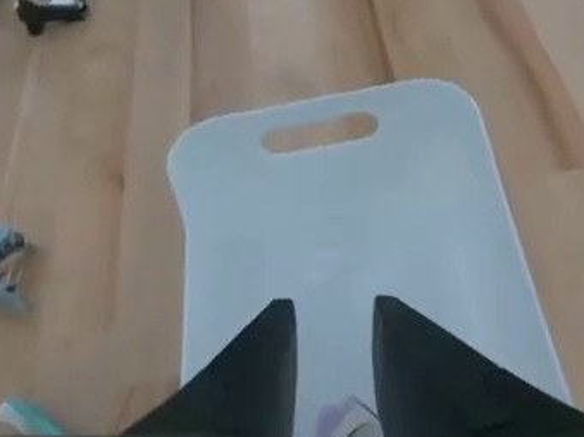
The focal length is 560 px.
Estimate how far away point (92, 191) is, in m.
0.36
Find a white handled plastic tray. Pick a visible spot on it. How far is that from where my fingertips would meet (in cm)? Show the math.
Where the fingertips would meet: at (336, 321), depth ≈ 10.9 cm
White handled plastic tray: at (343, 222), depth ≈ 30.4 cm
Ahead = object depth − fingertip depth = 30.4 − 10.9 = 19.5 cm
Right of the fingertips ≈ 2.3 cm
Down from the fingertips ≈ -2.0 cm
Straight-line distance = √(ahead² + right² + down²) = √(19.5² + 2.3² + (-2.0)²) = 19.7 cm
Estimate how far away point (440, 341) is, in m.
0.09
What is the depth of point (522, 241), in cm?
28.3
